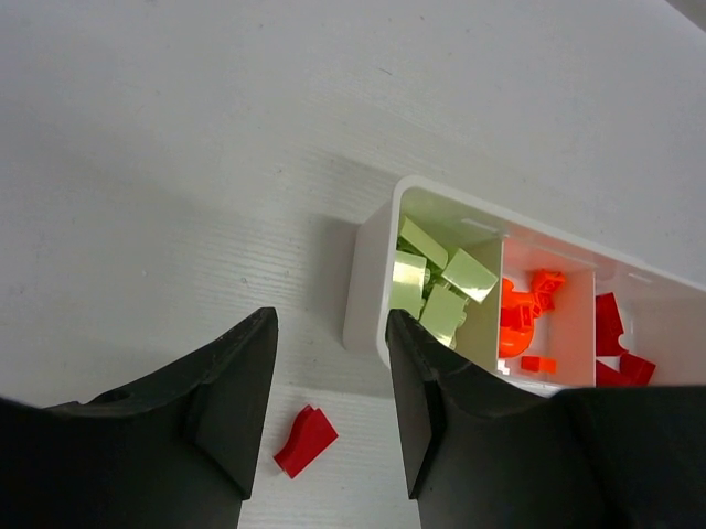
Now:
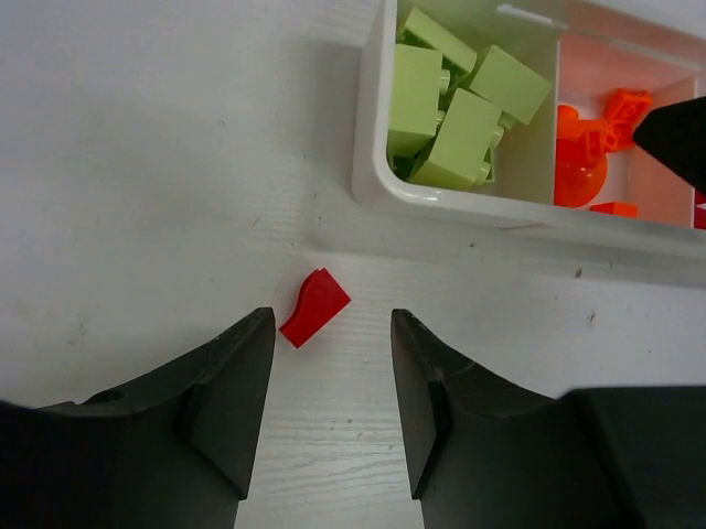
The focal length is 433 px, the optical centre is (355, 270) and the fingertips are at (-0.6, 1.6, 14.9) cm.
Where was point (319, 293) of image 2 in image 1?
[310, 428]
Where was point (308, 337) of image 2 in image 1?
[301, 470]
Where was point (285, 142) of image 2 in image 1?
[291, 297]
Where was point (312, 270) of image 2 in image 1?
[305, 407]
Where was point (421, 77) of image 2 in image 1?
[411, 274]
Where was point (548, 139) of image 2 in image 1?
[495, 314]
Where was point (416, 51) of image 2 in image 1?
[408, 256]
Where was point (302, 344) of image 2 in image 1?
[295, 476]
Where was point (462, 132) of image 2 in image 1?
[438, 316]
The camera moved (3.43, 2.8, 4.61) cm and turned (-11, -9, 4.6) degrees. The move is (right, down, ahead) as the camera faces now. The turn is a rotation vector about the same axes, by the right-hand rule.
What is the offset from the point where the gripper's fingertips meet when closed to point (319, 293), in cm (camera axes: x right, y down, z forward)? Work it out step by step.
In image 1: (310, 428)
Lens distortion: small
Corrected for the turn = (310, 428) rotated by (11, 9, -4.6) degrees = (388, 339)
Parallax in x = 388 - 319 = 69 px
Pixels from centre = 388 - 355 = 33 px
Depth = (focal length · move right - pixels from centre · move ahead) / parallax = (433 · 3.43 - 33 · 4.61) / 69 = (1485.19 - 152.13) / 69 = 1333.06 / 69 = 19.3 cm
Right of the camera = (x - centre x) · depth / focal length = (319 - 355) · 19.3 / 433 = -1.6 cm
Down from the camera = (y - centre y) · depth / focal length = (293 - 270) · 19.3 / 433 = 1.0 cm
From the fingertips = (right, down, depth) - fingertips = (-1.6, 1.0, 19.3) - (-0.6, 1.6, 14.9) = (-1.0, -0.6, 4.4) cm
Between the fingers? no
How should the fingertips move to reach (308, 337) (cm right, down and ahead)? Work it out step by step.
In image 1: (301, 470)
Lens distortion: small
Corrected for the turn = (301, 470) rotated by (11, 9, -4.6) degrees = (383, 376)
Parallax in x = 383 - 308 = 75 px
Pixels from centre = 383 - 355 = 28 px
Depth = (focal length · move right - pixels from centre · move ahead) / parallax = (433 · 3.43 - 28 · 4.61) / 75 = (1485.19 - 129.08) / 75 = 1356.11 / 75 = 18.1 cm
Right of the camera = (x - centre x) · depth / focal length = (308 - 355) · 18.1 / 433 = -2.0 cm
Down from the camera = (y - centre y) · depth / focal length = (337 - 270) · 18.1 / 433 = 2.8 cm
From the fingertips = (right, down, depth) - fingertips = (-2.0, 2.8, 18.1) - (-0.6, 1.6, 14.9) = (-1.4, 1.2, 3.2) cm
Between the fingers? no
